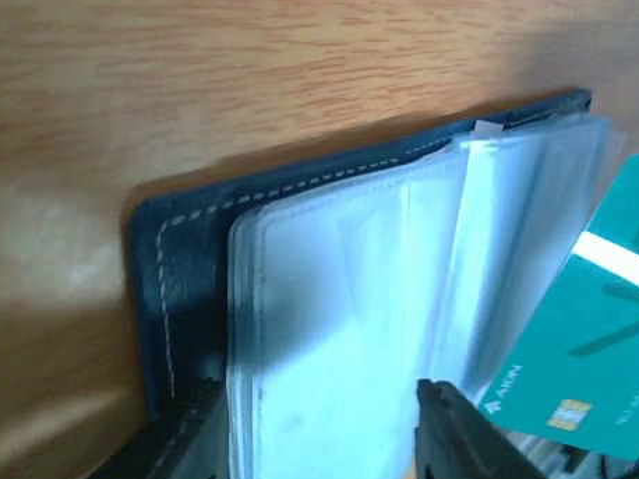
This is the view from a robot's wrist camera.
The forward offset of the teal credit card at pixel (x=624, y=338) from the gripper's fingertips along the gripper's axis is 0.048 meters.
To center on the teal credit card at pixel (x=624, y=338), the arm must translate right.
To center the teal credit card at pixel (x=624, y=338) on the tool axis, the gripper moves 0.081 meters to the right and 0.021 meters down.
